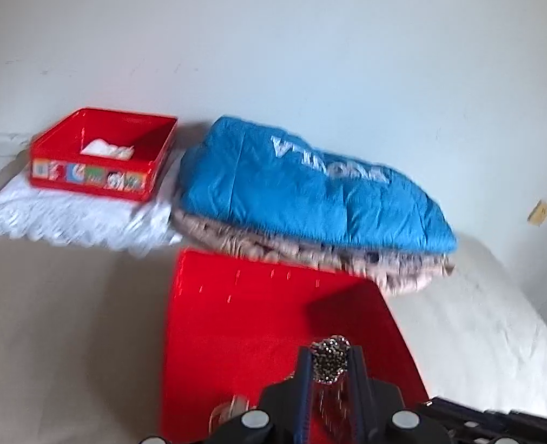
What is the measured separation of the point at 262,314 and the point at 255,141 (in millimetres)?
283

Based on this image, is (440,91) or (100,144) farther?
(440,91)

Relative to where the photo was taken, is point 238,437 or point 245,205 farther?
point 245,205

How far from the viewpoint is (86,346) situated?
0.940ft

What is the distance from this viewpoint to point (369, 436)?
0.06m

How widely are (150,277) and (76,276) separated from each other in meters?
0.10

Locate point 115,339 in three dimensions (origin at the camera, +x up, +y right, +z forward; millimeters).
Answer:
(-114, -170, 305)

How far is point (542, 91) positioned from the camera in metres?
0.66

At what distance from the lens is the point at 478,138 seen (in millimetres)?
736

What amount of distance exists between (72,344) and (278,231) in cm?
31.0

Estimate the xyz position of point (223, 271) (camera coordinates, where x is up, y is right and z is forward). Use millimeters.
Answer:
(-55, -59, 380)

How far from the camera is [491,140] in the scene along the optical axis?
73.9cm

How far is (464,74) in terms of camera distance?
646 millimetres

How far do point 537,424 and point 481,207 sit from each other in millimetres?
865

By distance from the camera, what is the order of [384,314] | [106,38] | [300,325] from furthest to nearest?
[106,38], [300,325], [384,314]

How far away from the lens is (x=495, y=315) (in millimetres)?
555

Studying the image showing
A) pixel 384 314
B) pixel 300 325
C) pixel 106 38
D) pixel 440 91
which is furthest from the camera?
pixel 440 91

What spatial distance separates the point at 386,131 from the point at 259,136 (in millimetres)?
330

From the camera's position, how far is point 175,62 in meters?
0.60

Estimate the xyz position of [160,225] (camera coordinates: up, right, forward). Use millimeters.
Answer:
(-1, -160, 455)

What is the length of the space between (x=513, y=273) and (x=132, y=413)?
130.5 centimetres

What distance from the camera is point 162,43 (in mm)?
578

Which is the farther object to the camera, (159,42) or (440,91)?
(440,91)
